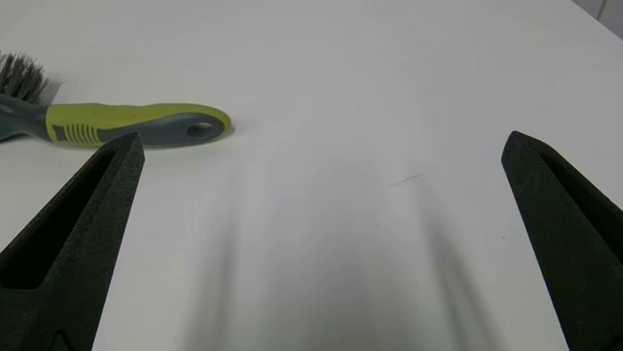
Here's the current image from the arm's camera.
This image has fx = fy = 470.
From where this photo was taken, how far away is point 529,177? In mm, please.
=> 123 millimeters
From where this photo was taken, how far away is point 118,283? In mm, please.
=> 212 millimeters
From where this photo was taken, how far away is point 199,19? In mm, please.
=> 408 millimeters
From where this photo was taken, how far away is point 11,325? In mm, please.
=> 72 millimeters
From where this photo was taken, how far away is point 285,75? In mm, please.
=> 335 millimeters
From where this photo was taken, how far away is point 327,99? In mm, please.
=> 311 millimeters
